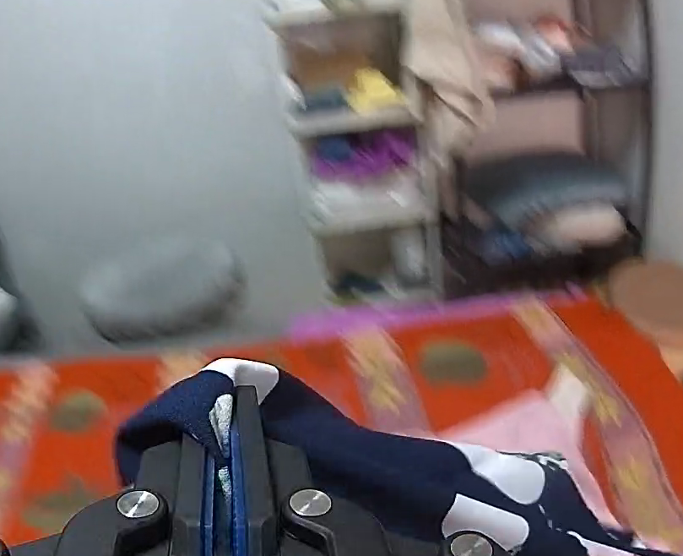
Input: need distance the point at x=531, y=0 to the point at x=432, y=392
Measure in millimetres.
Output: Approximately 1229 millimetres.
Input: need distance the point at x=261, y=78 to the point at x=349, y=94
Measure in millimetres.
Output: Approximately 276 millimetres.
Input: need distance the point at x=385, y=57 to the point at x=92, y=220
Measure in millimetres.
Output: Approximately 957 millimetres.
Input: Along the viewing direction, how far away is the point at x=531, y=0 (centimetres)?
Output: Estimated at 125.1 centimetres.
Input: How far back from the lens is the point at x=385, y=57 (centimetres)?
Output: Somewhere near 116.9 centimetres.
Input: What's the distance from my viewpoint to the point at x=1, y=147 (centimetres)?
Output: 123.3 centimetres or so.
